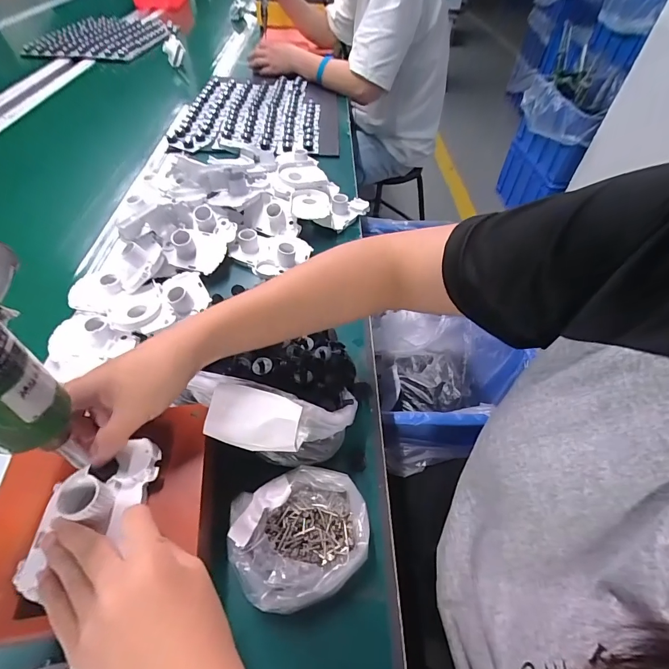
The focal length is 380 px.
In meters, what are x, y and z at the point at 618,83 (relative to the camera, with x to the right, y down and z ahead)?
(1.014, -0.898, 1.343)

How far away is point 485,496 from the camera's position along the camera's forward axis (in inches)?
11.85

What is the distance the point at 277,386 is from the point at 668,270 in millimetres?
280

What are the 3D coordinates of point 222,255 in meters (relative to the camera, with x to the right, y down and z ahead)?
(-0.159, -0.113, 0.534)

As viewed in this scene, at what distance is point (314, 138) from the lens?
0.81 m

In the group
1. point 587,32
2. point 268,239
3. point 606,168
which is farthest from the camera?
point 587,32

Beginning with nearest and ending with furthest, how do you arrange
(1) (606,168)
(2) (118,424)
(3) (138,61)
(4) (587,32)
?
(2) (118,424), (3) (138,61), (1) (606,168), (4) (587,32)

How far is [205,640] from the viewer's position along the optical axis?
8.14 inches

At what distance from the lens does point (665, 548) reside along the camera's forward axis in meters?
0.19

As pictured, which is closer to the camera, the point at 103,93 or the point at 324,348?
the point at 324,348

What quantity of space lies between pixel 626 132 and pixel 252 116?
1150 millimetres

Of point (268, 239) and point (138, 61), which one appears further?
point (138, 61)

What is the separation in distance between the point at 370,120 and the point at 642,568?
1.17 m

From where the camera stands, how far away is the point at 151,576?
0.674 feet

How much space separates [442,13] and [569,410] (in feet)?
3.42

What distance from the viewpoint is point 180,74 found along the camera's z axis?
110.9 centimetres

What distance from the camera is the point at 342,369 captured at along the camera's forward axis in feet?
1.42

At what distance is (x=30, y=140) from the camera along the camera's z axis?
129.1cm

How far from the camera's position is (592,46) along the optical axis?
1.40 meters

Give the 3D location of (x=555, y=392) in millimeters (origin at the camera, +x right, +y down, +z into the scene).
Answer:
(149, 39, 253)

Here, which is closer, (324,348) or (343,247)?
(343,247)

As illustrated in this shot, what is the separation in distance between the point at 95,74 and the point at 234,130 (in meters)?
0.66

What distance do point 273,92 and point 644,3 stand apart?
1.29 meters
